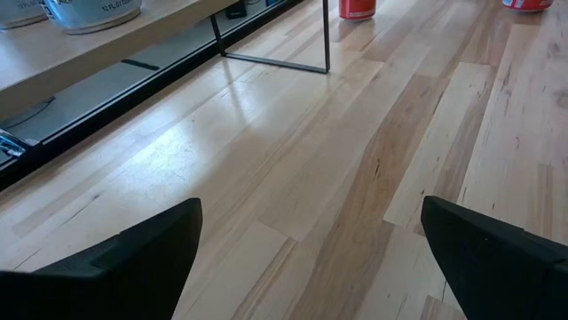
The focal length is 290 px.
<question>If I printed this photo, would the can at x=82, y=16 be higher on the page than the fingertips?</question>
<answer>Yes.</answer>
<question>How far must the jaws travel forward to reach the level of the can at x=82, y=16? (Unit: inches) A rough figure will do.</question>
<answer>4 inches more.</answer>
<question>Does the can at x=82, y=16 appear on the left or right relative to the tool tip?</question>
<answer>Left, that's it.</answer>
